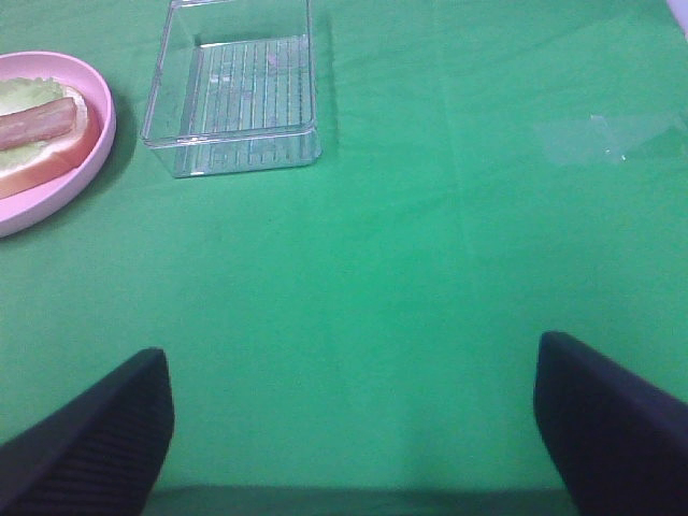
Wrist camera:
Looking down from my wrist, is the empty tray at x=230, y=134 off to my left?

Yes.

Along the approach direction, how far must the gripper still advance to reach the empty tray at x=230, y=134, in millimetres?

306

